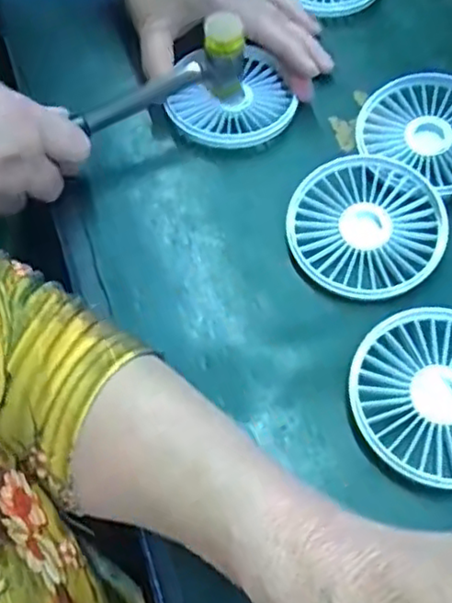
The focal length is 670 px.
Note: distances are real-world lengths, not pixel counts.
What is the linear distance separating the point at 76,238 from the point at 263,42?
6.77 inches

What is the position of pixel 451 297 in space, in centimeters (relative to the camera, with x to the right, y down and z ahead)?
(12.4, -0.3, 37.3)

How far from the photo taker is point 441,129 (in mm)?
419

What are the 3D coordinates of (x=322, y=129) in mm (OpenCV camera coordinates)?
(64, -114, 439)

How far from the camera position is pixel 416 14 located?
19.66 inches

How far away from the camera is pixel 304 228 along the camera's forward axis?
0.397 metres

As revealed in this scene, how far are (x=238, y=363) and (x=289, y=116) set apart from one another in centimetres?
17.3

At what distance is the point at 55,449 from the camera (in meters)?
0.270

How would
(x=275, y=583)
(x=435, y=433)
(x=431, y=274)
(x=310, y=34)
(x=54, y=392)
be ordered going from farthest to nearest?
(x=310, y=34) > (x=431, y=274) > (x=435, y=433) > (x=54, y=392) > (x=275, y=583)

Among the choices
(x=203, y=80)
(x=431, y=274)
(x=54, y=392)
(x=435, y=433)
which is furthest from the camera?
(x=203, y=80)

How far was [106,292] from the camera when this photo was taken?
1.272ft

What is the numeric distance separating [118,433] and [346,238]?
0.197 meters

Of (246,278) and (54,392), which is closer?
(54,392)

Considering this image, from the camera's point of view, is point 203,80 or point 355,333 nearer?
point 355,333

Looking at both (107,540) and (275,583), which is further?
(107,540)

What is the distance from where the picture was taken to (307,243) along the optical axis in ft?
1.298

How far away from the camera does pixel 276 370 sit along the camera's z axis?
360 millimetres

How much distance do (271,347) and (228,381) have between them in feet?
0.101

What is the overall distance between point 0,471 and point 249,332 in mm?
164

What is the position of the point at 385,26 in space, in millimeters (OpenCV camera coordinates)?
(120, -207, 493)

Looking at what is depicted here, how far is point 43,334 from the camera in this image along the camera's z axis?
28.3 centimetres

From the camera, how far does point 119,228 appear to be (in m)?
0.410

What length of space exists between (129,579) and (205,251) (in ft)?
0.588
